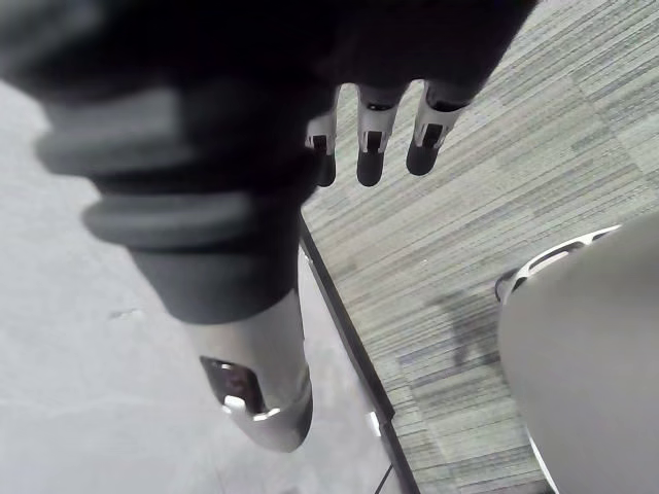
Less than 0.47m between the lens and pixel x=523, y=61? No.
What's the camera depth reading for pixel x=644, y=87? (in metres) No need to be exact. Use a full sentence. From the lens, pixel x=644, y=87 is about 0.51m away.
what depth is pixel x=450, y=149 at
(in metres) No need to be exact. Use a full sentence. The z-distance from the camera to pixel x=450, y=149 is 0.65m.
Estimate depth: pixel x=611, y=85. (in metres) No need to be exact. Use a full sentence. From the lens, pixel x=611, y=85 is about 0.53m away.
So how far away from us is pixel x=88, y=470 in this picture? (in metres) No need to be exact. Use a full sentence. The depth of pixel x=88, y=470 is 0.25m.
So how far away from us is pixel x=565, y=275 in this picture? (in metres) No need to be exact. Use a full sentence. The estimated depth of pixel x=565, y=275 from the camera is 0.18m.
How far is it from pixel x=88, y=470 over to pixel x=523, y=61? (in metres) No need to be exact. Use a full sentence. The 3D distance between pixel x=88, y=470 and pixel x=523, y=61 comes to 0.88m.
Report the depth value at pixel x=515, y=252. (in metres) No need to be exact. Use a full sentence. From the viewpoint of this photo, pixel x=515, y=252 is 0.57m away.
